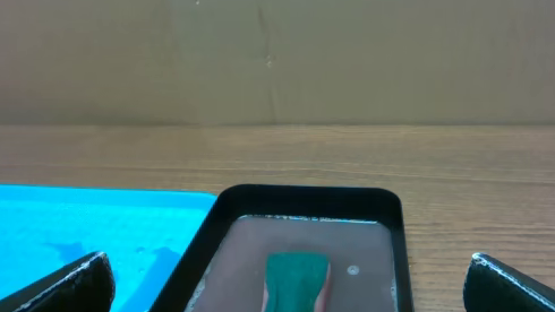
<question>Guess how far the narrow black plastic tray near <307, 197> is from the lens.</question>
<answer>395 mm</answer>
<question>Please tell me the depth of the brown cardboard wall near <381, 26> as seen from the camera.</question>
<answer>530 mm</answer>
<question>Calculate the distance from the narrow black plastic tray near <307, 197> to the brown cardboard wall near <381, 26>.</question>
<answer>298 mm</answer>
